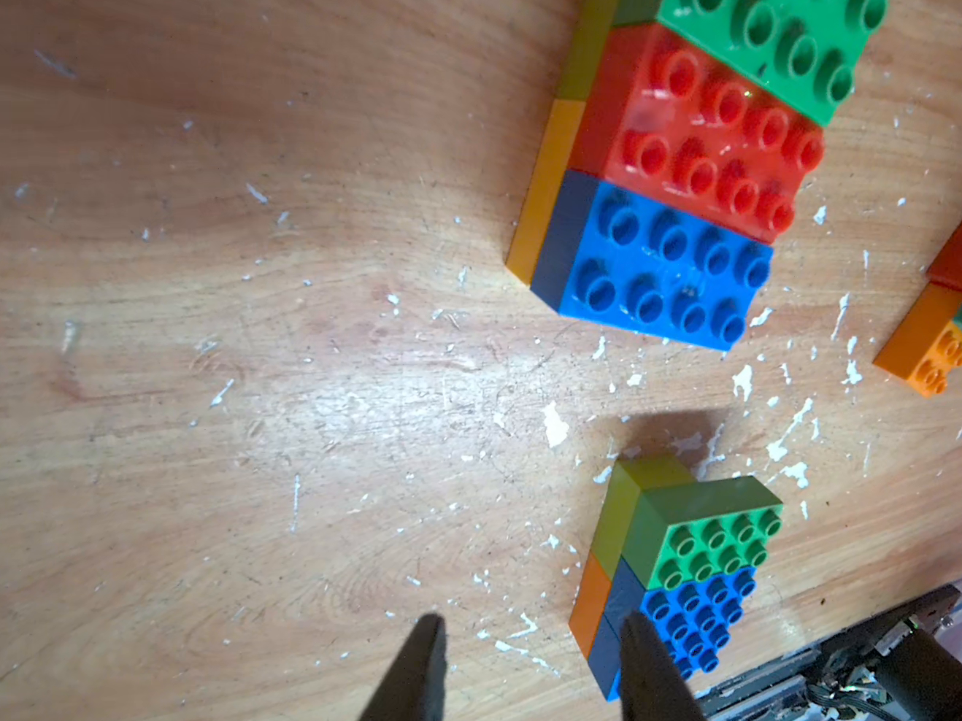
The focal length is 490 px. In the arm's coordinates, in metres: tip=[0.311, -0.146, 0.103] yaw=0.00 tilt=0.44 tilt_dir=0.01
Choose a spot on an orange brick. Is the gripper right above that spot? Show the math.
Orange brick: at (926, 349)
Spot straight below the gripper: (423, 411)
Gap right in the image ≈ 0.250 m
Gap up in the image ≈ -0.019 m, ignoring height (the point only appears above the landing spot because of the viewpoint)
Image right, in the arm's axes = (cos(yaw), sin(yaw)) = (cos(0.00), sin(0.00)) = (1.000, 0.000)
Image up, in the arm's axes = (-sin(yaw), cos(yaw)) = (0.000, 1.000)
Move = gap right × image right + gap up × image up = 0.250 × (1.000, 0.000) + (-0.019) × (0.000, 1.000) = (0.250, -0.019) m
New position = tip + move = (0.311, -0.146) + (0.250, -0.019) = (0.561, -0.165) m
Distance to move = √(0.250² + (-0.019)²) = 0.251 m
Lined up (within 0.02 m)? 0.251 ≥ 0.02, so no
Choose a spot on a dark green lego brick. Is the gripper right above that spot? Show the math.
Dark green lego brick: at (702, 528)
Spot straight below the gripper: (423, 411)
Gap right in the image ≈ 0.095 m
Gap up in the image ≈ -0.054 m
Image right, in the arm's axes = (cos(yaw), sin(yaw)) = (cos(0.00), sin(0.00)) = (1.000, 0.000)
Image up, in the arm's axes = (-sin(yaw), cos(yaw)) = (0.000, 1.000)
Move = gap right × image right + gap up × image up = 0.095 × (1.000, 0.000) + (-0.054) × (0.000, 1.000) = (0.095, -0.054) m
New position = tip + move = (0.311, -0.146) + (0.095, -0.054) = (0.406, -0.200) m
Distance to move = √(0.095² + (-0.054)²) = 0.109 m
Lined up (within 0.02 m)? 0.109 ≥ 0.02, so no
